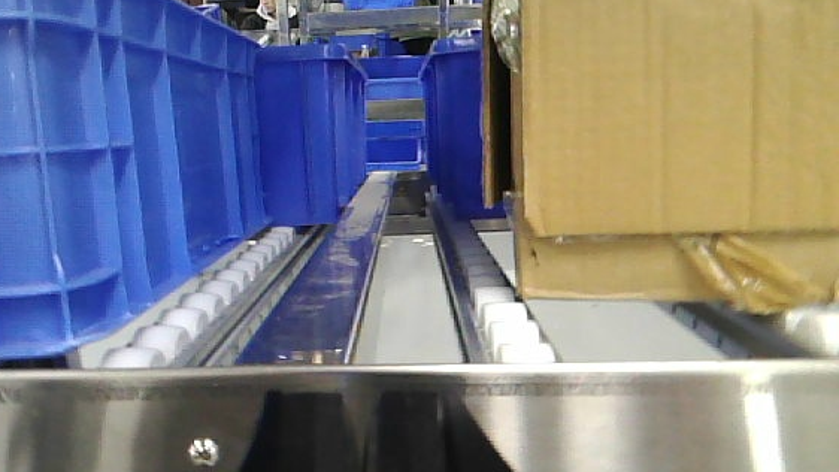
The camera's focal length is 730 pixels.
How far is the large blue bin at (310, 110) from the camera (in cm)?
70.9
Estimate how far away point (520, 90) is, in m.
0.384
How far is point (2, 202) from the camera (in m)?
0.287
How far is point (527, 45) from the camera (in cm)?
37.1
